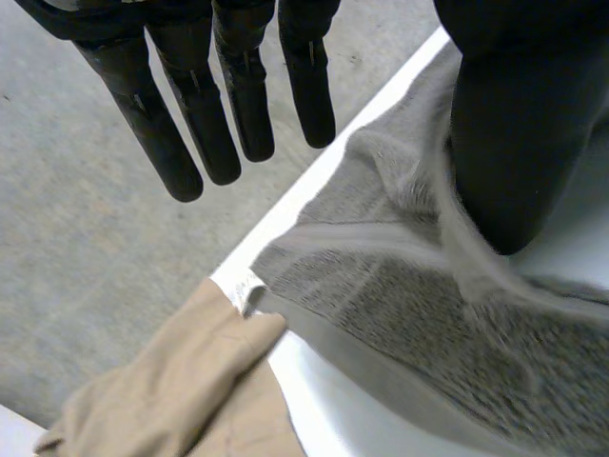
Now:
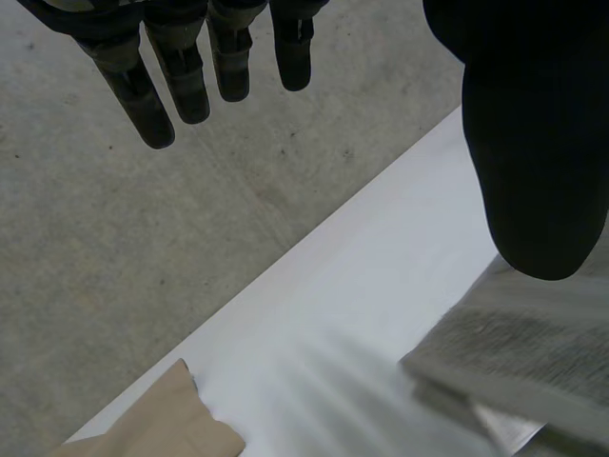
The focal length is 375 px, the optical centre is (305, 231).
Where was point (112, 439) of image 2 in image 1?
[154, 351]
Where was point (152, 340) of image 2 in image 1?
[181, 276]
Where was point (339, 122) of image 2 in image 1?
[341, 24]
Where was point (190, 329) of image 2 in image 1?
[218, 262]
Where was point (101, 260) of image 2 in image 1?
[115, 199]
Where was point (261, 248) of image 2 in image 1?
[277, 171]
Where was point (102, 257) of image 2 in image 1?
[115, 196]
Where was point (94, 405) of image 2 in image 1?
[135, 345]
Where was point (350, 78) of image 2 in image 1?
out of view
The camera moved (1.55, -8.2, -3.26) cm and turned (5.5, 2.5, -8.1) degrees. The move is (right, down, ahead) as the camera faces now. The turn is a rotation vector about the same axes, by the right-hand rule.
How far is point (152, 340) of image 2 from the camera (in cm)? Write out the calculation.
In image 1: (181, 276)
Lens distortion: small
Corrected for the turn = (181, 276) rotated by (-5.5, -2.5, 8.1) degrees = (153, 294)
Parallax in y = 294 − 340 = -46 px
Pixels from centre = 294 − 231 = 63 px
Depth = (focal length × move down − pixels from centre × move ahead) / parallax = (375 × (-8.2) − 63 × (-3.26)) / (-46) = (-3075 − (-205.38)) / (-46) = -2869.62 / (-46) = 62.4 cm
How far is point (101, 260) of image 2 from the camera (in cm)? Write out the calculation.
In image 1: (115, 199)
Lens distortion: small
Corrected for the turn = (115, 199) rotated by (-5.5, -2.5, 8.1) degrees = (99, 207)
Parallax in y = 207 − 260 = -53 px
Pixels from centre = 207 − 231 = -24 px
Depth = (focal length × move down − pixels from centre × move ahead) / parallax = (375 × (-8.2) − (-24) × (-3.26)) / (-53) = (-3075 − 78.24) / (-53) = -3153.24 / (-53) = 59.5 cm
